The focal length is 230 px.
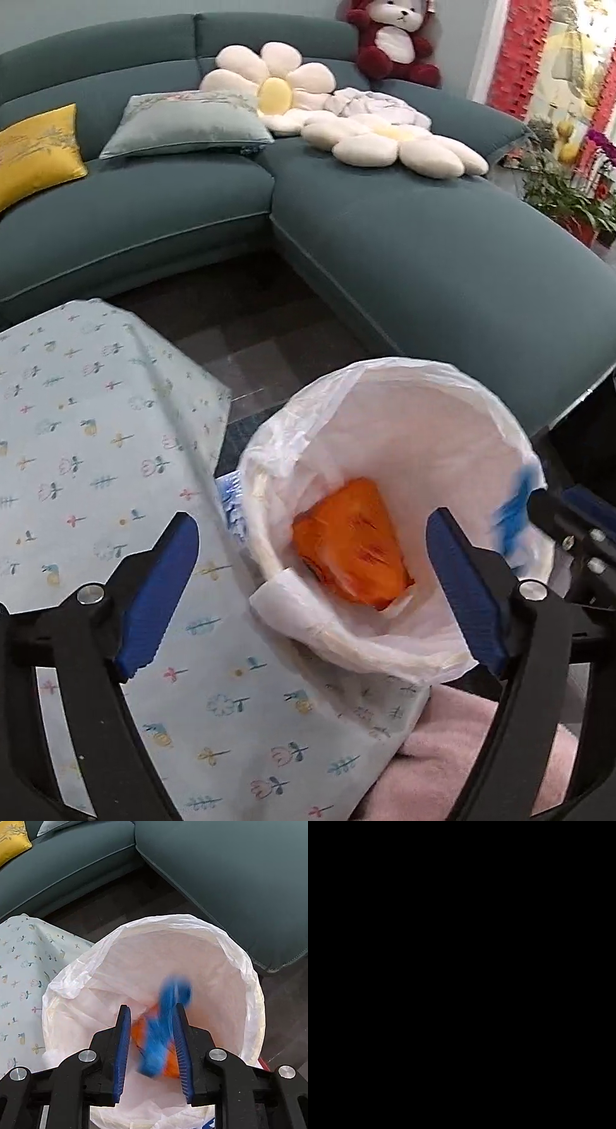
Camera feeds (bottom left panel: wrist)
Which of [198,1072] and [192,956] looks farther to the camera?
[192,956]

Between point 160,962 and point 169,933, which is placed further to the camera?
point 160,962

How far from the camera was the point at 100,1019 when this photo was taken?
34.4 centimetres

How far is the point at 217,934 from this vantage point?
26.3cm

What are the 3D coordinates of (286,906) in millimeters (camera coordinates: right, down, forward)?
(263, -130, 384)

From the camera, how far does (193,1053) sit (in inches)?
3.28

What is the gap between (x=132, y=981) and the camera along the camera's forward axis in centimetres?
36.2

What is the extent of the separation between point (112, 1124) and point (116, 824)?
3.187ft

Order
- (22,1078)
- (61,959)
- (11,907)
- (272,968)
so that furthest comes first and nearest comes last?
(11,907), (61,959), (272,968), (22,1078)

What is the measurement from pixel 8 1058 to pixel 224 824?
2.456 ft

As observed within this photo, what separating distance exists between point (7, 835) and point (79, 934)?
0.64 metres

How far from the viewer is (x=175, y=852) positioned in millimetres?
581

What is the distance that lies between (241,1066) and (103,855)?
907mm

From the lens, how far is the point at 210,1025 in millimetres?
379

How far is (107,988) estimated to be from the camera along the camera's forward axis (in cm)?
33.5

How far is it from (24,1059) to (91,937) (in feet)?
2.66

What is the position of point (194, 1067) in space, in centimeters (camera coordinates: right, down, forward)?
(1.5, 3.3, 7.7)

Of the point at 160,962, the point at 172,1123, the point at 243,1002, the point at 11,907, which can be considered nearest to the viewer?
the point at 172,1123

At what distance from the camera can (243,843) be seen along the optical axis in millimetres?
480

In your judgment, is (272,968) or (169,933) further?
(272,968)

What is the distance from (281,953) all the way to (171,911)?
0.67 metres

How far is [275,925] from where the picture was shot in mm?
387

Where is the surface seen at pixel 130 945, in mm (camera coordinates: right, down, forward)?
(-32, -40, 306)
